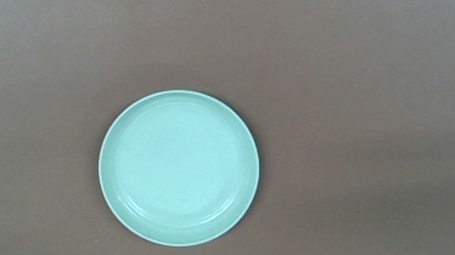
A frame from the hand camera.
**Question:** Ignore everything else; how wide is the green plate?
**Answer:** Maybe 200 mm.

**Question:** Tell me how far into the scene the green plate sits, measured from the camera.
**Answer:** Approximately 600 mm.

